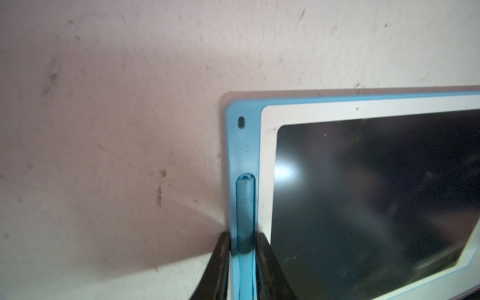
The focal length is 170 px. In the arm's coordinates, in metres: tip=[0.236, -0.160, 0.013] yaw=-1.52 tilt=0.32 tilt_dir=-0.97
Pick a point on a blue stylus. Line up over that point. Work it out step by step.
Blue stylus: pixel (245, 207)
Spot straight below the gripper: (240, 242)
Offset right in the image ≈ 0.002 m
Offset up in the image ≈ 0.023 m
Image right, in the arm's axes = (cos(yaw), sin(yaw)) = (cos(-1.52), sin(-1.52)) = (0.051, -0.999)
Image up, in the arm's axes = (-sin(yaw), cos(yaw)) = (0.999, 0.051)
Move = offset right * image right + offset up * image up = 0.002 * (0.051, -0.999) + 0.023 * (0.999, 0.051) = (0.023, -0.001) m
Target = tip + move = (0.236, -0.160) + (0.023, -0.001) = (0.259, -0.161) m
Distance to move = sqrt(0.023^2 + (-0.001)^2) = 0.023 m
Lined up before moving (within 0.02 m)? 0.023 >= 0.02, so no
